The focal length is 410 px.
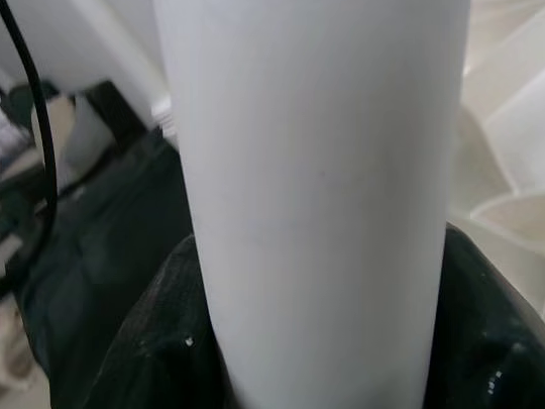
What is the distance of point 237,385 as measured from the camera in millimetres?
62

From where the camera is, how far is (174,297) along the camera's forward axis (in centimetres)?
6.3

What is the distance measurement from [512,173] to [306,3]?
229mm

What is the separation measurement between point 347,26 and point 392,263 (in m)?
0.030

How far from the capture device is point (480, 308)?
5.8cm

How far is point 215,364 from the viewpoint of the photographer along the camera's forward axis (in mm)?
62

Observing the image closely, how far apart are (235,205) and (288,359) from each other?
22mm

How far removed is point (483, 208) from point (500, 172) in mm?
33

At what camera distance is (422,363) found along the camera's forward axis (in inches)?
2.39

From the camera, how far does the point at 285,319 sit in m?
0.054

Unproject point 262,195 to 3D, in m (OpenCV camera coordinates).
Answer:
(-0.001, -0.001, 0.052)

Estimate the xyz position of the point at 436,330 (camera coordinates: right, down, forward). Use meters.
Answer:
(0.025, 0.019, 0.061)

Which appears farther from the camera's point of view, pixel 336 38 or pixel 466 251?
pixel 466 251

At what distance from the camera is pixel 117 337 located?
0.063 m

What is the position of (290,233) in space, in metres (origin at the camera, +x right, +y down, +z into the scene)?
(0.002, 0.004, 0.052)

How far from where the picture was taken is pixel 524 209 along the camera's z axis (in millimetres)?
204

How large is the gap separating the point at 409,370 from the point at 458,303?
0.012 meters

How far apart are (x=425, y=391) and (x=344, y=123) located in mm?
44

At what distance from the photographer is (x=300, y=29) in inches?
1.82
